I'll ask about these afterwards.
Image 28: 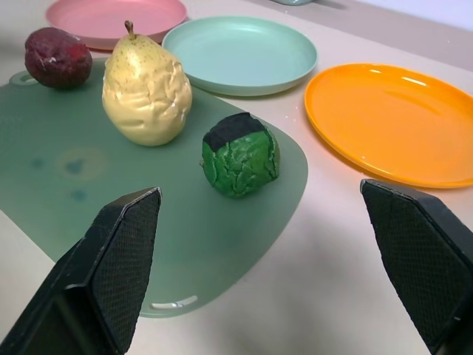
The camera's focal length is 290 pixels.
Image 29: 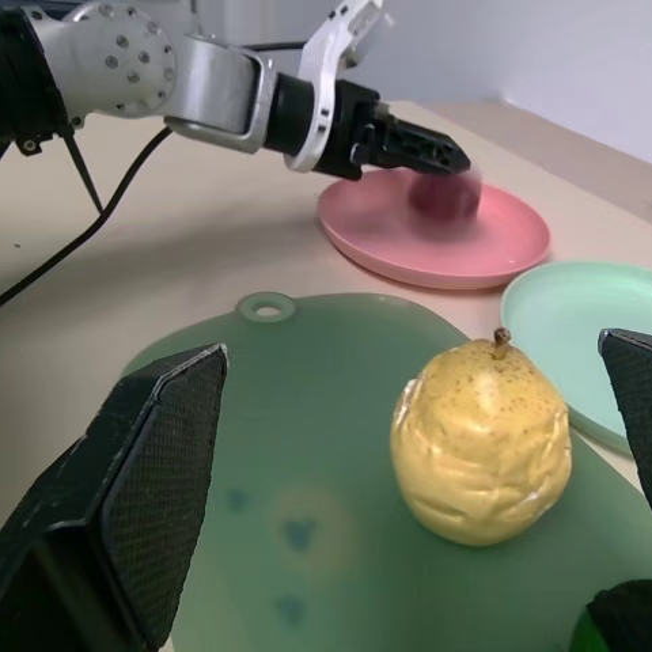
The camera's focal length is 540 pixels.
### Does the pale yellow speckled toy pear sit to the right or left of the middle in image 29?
Right.

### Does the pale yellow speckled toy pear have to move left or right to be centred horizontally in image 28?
Right.

